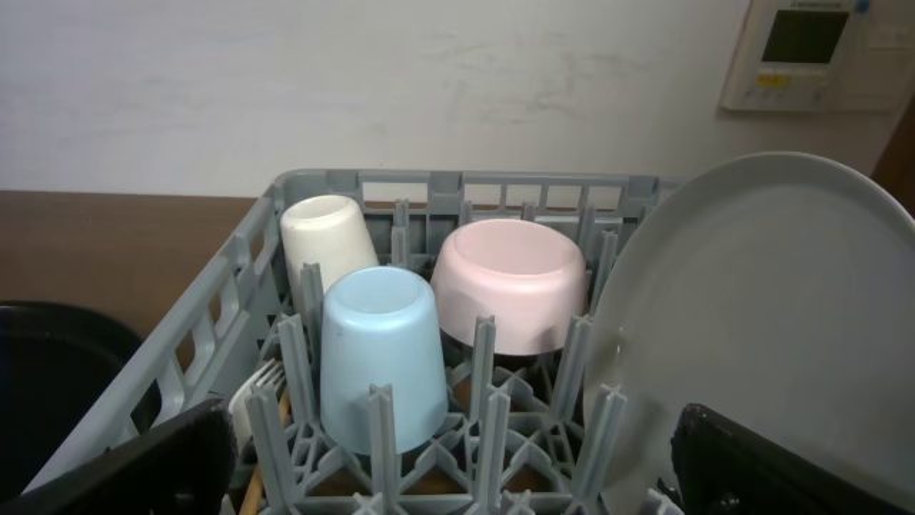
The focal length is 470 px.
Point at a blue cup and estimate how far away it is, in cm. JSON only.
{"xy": [379, 331], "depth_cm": 22.0}
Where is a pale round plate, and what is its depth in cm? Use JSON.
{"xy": [754, 321], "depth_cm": 20.6}
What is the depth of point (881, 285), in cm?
15.5
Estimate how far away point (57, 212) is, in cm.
56.1
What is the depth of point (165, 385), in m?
0.219
